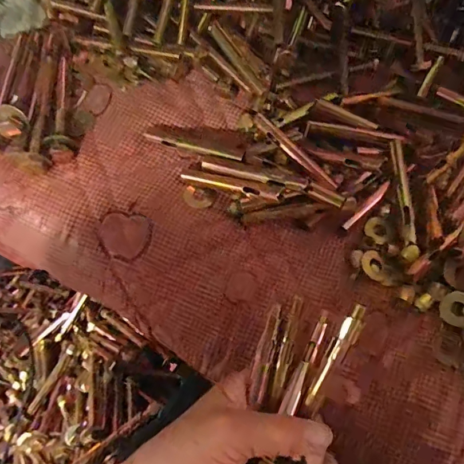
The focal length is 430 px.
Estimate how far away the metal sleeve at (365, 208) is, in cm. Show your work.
Edge pixels: (343, 229), (389, 183)
True size ≈ 5.1 cm
Size in the image = √((389 - 343)² + (229 - 183)²) = 65 px
Depth = focal length · true size / size in the image = 430 · 5.1 / 65 = 33.7 cm
